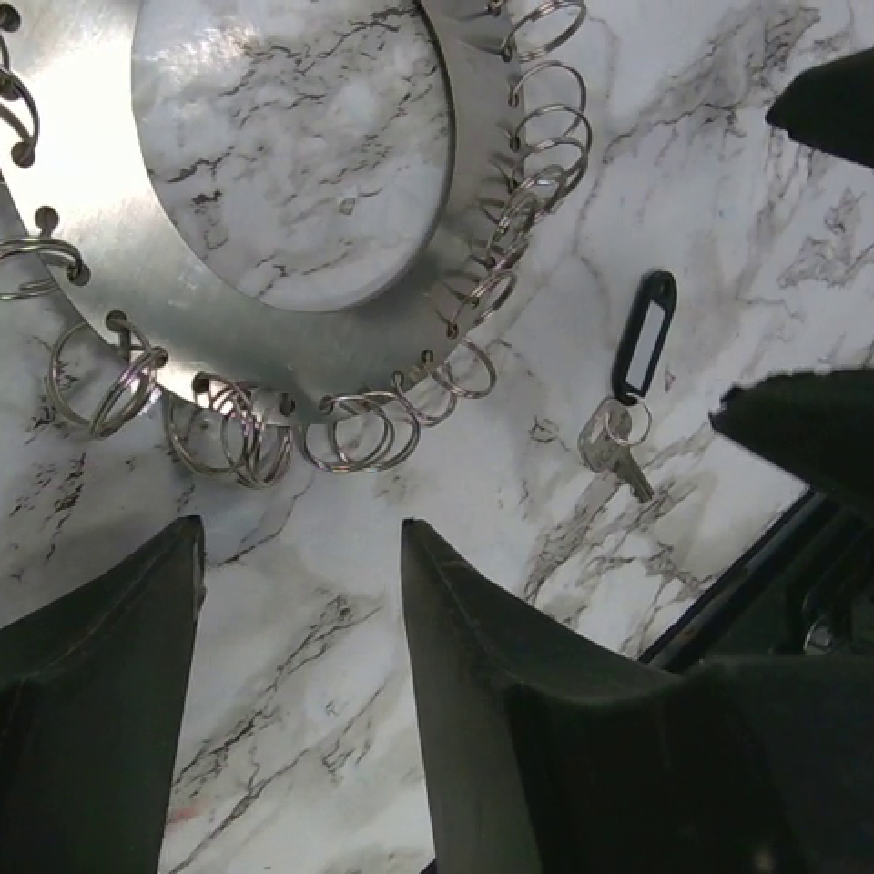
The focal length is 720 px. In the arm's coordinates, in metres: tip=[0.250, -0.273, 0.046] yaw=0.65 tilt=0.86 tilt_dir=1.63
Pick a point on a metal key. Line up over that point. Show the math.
Metal key: at (603, 454)
Going straight down, the gripper lands at: (234, 501)
Offset right in the image ~ 0.143 m
Offset up in the image ~ -0.005 m (as if seen from straight overhead; perspective puts the point's pixel above the landing spot)
Image right, in the arm's axes = (cos(yaw), sin(yaw)) = (cos(0.65), sin(0.65)) = (0.796, 0.605)
Image up, in the arm's axes = (-sin(yaw), cos(yaw)) = (-0.605, 0.796)
Move = offset right * image right + offset up * image up = 0.143 * (0.796, 0.605) + (-0.005) * (-0.605, 0.796) = (0.117, 0.083) m
Target = tip + move = (0.250, -0.273) + (0.117, 0.083) = (0.367, -0.190) m
Distance to move = sqrt(0.117**2 + 0.083**2) = 0.143 m
Lined up already (within 0.02 m)? 0.143 >= 0.02, so no
